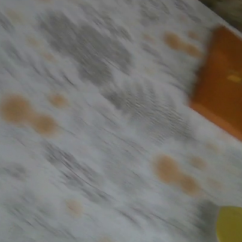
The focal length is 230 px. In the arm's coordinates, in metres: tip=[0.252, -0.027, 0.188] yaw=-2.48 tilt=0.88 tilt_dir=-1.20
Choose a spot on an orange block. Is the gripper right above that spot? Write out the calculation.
Orange block: pixel (227, 90)
Where the gripper would land: (45, 225)
Error right in the picture ≈ 0.290 m
Error up in the picture ≈ 0.210 m
Picture right, in the arm's axes = (cos(yaw), sin(yaw)) = (cos(-2.48), sin(-2.48)) = (-0.789, -0.614)
Picture up, in the arm's axes = (-sin(yaw), cos(yaw)) = (0.614, -0.789)
Move = error right * picture right + error up * picture up = 0.290 * (-0.789, -0.614) + 0.210 * (0.614, -0.789) = (-0.100, -0.344) m
Goal = tip + move = (0.252, -0.027) + (-0.100, -0.344) = (0.152, -0.371) m
Distance to move = sqrt((-0.100)^2 + (-0.344)^2) = 0.358 m
Lined up (within 0.02 m)? 0.358 >= 0.02, so no
